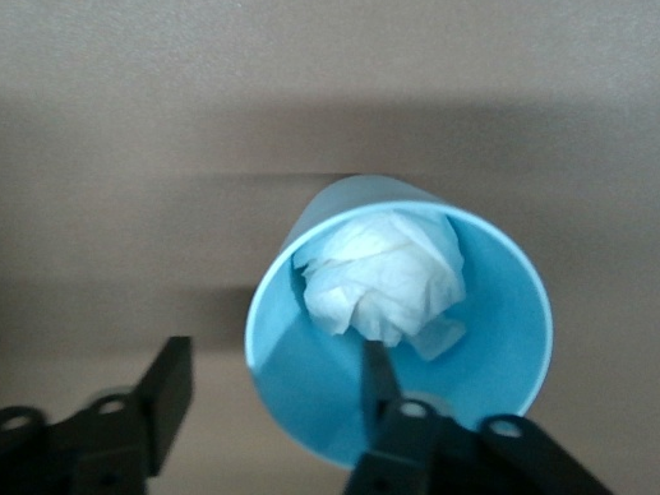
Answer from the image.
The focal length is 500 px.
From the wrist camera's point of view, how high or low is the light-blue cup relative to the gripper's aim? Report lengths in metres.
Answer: 0.009 up
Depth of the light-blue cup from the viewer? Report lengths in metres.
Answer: 0.155
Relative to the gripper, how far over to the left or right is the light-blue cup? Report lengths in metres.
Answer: 0.010 to the right
